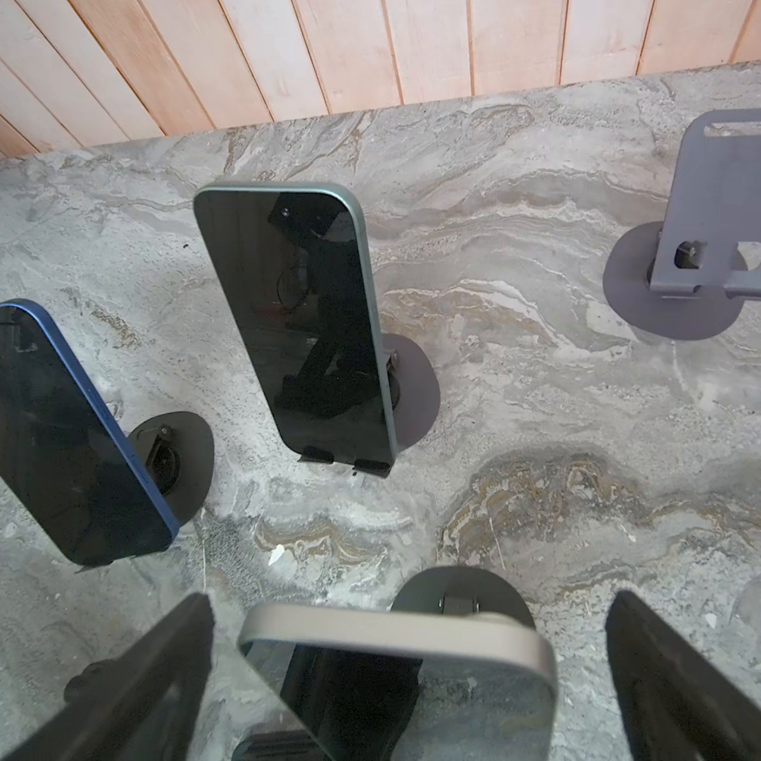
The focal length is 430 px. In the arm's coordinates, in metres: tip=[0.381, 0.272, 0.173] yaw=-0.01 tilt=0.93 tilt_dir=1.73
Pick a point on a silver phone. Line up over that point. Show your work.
Silver phone: at (396, 641)
Spot straight below the gripper: (415, 618)
Error right in the image ≈ -0.002 m
Error up in the image ≈ -0.004 m
Image right, in the arm's axes = (cos(yaw), sin(yaw)) = (cos(-0.01), sin(-0.01)) = (1.000, -0.010)
Image up, in the arm's axes = (-sin(yaw), cos(yaw)) = (0.010, 1.000)
Move = error right * image right + error up * image up = -0.002 * (1.000, -0.010) + (-0.004) * (0.010, 1.000) = (-0.002, -0.004) m
Target = tip + move = (0.381, 0.272) + (-0.002, -0.004) = (0.379, 0.268) m
Length of the move = sqrt((-0.002)^2 + (-0.004)^2) = 0.004 m
Lined up already (within 0.02 m)? 0.004 < 0.02, so yes
